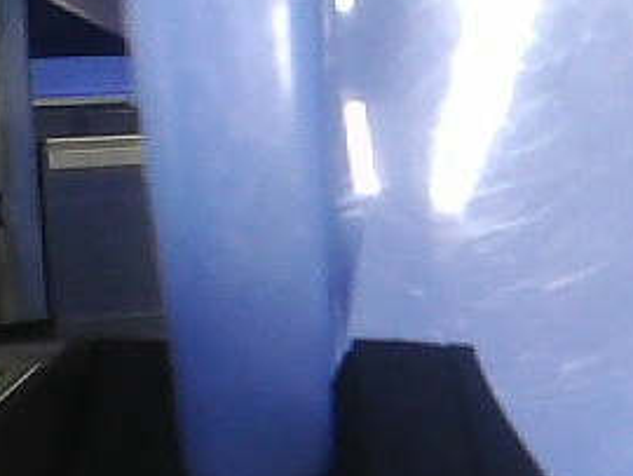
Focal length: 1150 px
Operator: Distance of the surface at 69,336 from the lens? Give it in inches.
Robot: 8.4 in.
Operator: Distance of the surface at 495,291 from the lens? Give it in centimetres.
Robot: 18.5 cm.
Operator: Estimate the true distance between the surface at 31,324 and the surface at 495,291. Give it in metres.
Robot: 0.086 m.
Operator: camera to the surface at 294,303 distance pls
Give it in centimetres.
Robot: 9.4 cm.
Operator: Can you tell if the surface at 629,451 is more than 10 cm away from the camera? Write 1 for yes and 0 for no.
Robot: 1
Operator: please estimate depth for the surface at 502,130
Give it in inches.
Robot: 6.9 in.
